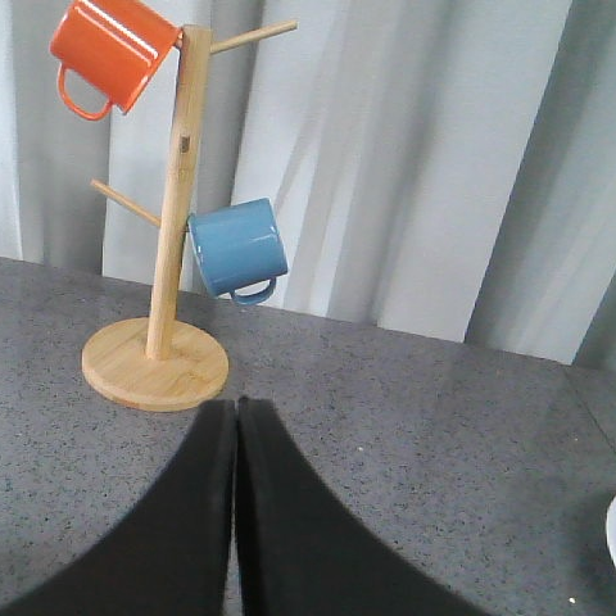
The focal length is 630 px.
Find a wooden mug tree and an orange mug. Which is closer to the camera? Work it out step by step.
Wooden mug tree: at (154, 362), depth ≈ 55.6 cm
Orange mug: at (114, 41), depth ≈ 43.0 cm
Compare the depths: 43.0 < 55.6
Closer to the camera: orange mug
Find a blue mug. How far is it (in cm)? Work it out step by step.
Pixel: (236, 243)
Edges: (198, 265), (283, 245)
Size in pixels = √((283 − 198)² + (265 − 245)²) = 87 px
Actual size ≈ 6.9 cm
Distance = focal length × actual size / size in pixels = 630 × 6.9 / 87 = 50.0 cm
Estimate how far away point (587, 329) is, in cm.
68.8
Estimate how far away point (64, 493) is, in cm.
42.8
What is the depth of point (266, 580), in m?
0.06
